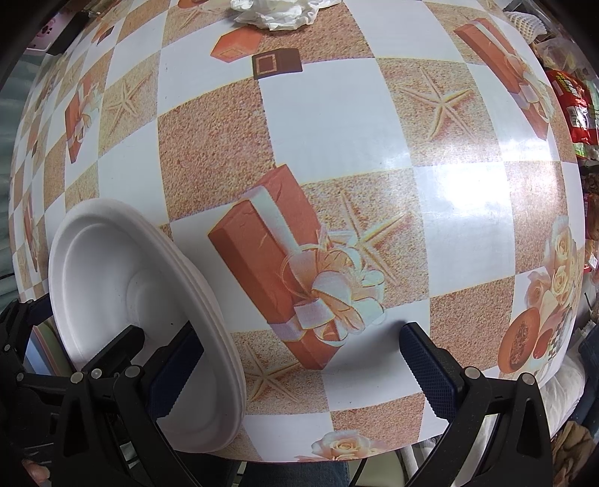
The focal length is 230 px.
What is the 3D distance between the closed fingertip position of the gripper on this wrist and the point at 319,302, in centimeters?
4.0

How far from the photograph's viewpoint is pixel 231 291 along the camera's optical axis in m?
0.096

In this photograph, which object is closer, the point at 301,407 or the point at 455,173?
the point at 455,173

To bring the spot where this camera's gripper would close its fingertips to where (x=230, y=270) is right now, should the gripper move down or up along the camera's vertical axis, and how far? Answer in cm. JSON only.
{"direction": "up", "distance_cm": 3.0}

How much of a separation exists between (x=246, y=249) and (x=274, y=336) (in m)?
0.040

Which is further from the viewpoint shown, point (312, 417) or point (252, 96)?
point (312, 417)

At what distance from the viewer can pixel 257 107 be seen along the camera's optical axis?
81 millimetres

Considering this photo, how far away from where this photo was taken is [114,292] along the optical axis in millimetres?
100

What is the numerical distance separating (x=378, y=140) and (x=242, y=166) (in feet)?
0.182

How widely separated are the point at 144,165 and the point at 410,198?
12.4 cm

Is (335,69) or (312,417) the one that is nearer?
(335,69)

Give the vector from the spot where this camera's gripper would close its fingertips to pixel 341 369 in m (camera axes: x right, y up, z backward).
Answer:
(0.018, -0.017, 0.031)

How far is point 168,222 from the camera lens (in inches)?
3.67

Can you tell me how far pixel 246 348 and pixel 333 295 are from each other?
4.8 centimetres

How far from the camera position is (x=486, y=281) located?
8.4cm

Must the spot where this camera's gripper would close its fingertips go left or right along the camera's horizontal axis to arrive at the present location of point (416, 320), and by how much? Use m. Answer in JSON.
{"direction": "right", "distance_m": 0.050}

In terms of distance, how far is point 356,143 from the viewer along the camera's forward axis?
81 millimetres

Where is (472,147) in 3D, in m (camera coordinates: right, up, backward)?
(0.078, 0.049, -0.074)

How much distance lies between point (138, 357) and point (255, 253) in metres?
0.106

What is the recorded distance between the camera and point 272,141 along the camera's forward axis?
0.083m

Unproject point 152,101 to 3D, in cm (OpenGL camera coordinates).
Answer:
(-7.8, 8.1, -8.3)

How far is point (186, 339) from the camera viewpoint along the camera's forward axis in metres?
0.084

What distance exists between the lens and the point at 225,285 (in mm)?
96

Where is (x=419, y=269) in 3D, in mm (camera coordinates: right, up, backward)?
(50, -6, -87)
